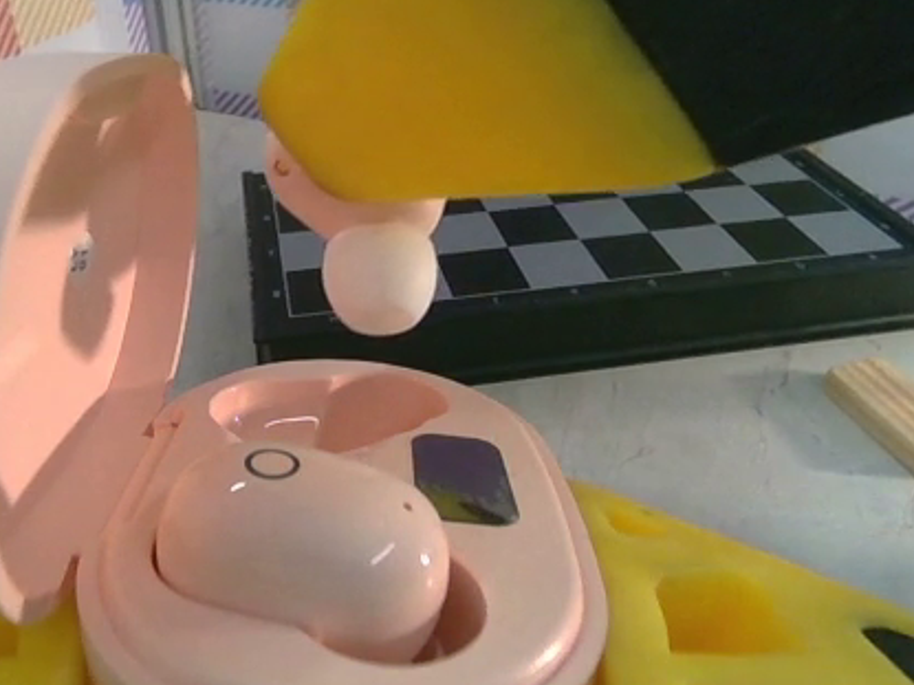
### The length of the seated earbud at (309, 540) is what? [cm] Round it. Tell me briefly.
I'd guess 2 centimetres.

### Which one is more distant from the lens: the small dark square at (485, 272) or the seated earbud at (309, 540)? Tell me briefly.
The small dark square, I'd say.

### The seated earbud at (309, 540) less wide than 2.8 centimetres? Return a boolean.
true

